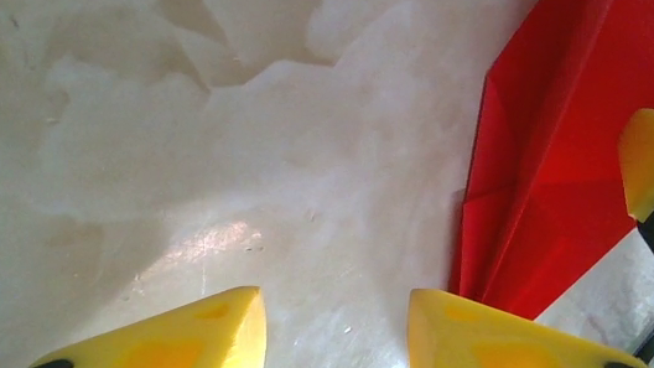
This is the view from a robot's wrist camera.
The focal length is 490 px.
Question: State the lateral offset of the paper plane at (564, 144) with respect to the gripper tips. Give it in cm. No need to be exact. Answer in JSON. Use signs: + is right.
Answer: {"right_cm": 9}

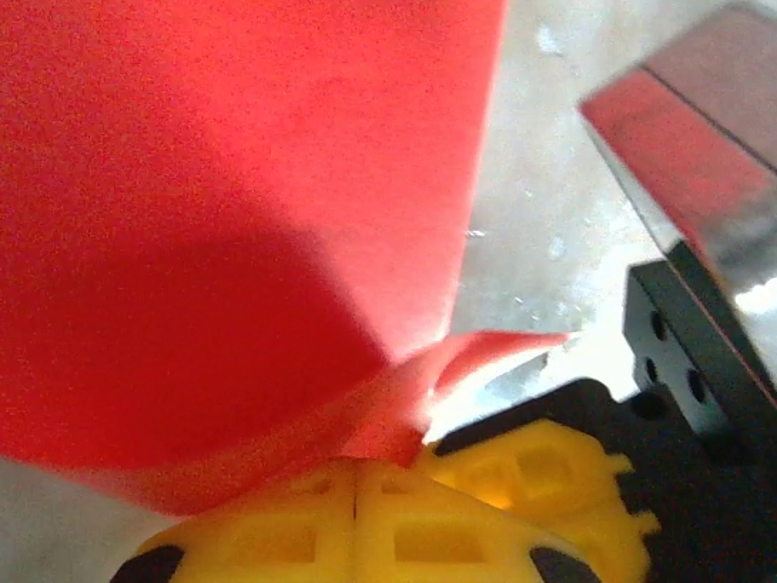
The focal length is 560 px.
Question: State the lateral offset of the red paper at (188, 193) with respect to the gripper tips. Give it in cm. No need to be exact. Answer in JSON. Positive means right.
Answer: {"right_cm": -2}

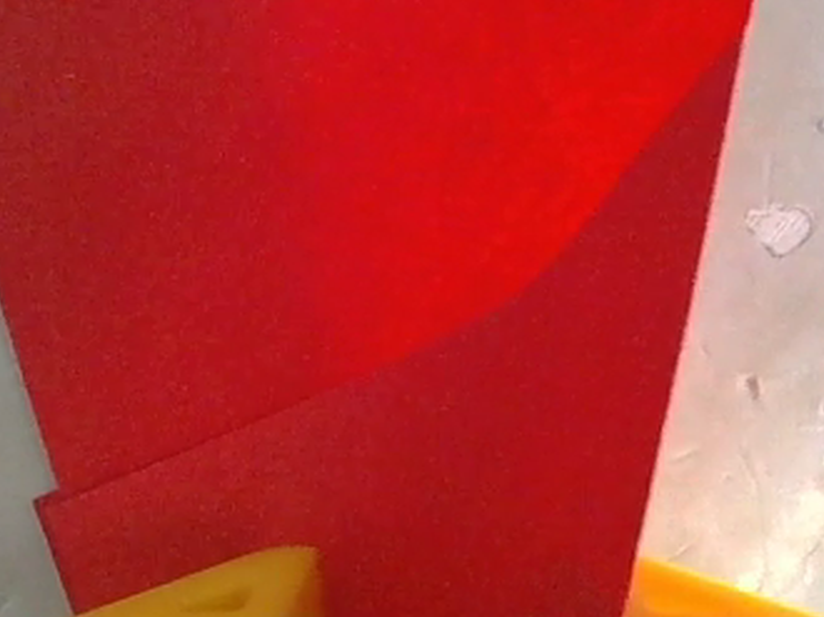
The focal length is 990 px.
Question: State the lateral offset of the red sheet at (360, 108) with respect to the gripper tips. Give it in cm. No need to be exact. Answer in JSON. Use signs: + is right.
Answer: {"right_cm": -1}

